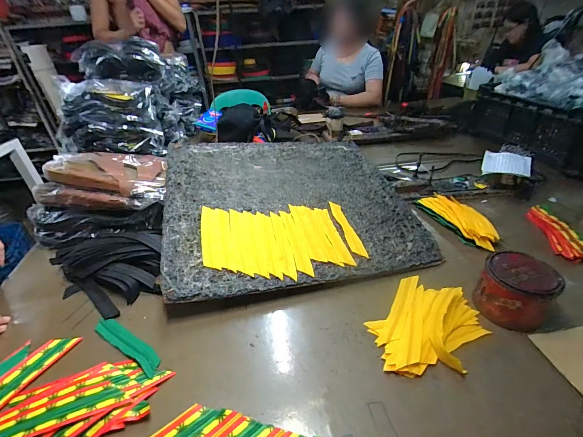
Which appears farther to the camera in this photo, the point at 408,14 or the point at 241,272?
the point at 408,14

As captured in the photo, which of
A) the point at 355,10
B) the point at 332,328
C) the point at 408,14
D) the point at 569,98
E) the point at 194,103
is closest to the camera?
the point at 332,328

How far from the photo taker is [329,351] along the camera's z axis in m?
0.490

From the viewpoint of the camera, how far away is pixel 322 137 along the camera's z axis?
137.6 cm

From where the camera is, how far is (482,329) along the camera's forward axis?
0.504m

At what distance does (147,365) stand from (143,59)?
100.3 centimetres

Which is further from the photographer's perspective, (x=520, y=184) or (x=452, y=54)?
(x=452, y=54)

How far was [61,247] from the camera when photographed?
73.6 cm

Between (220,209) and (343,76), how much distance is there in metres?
1.550

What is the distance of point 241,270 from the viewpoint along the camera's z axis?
577 mm

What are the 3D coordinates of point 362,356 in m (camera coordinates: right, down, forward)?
(0.111, 0.218, 0.478)

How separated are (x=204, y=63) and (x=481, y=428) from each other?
2.785 meters

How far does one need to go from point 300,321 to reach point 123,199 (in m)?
0.490

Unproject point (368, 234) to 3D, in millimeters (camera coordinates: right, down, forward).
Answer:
(173, 35, 682)

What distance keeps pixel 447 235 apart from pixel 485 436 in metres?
0.442

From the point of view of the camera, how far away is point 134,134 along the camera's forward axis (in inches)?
35.34

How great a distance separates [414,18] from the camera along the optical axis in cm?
206.1

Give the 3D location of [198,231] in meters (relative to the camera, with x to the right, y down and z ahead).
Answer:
(-0.194, 0.027, 0.638)

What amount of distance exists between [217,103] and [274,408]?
1.929 m

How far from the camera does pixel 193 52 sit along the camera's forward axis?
240.7 centimetres

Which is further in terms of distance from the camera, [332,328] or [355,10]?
[355,10]

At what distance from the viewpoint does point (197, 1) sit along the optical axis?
2316 millimetres

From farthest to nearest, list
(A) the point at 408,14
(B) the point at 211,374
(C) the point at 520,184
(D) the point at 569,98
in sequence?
(A) the point at 408,14
(D) the point at 569,98
(C) the point at 520,184
(B) the point at 211,374
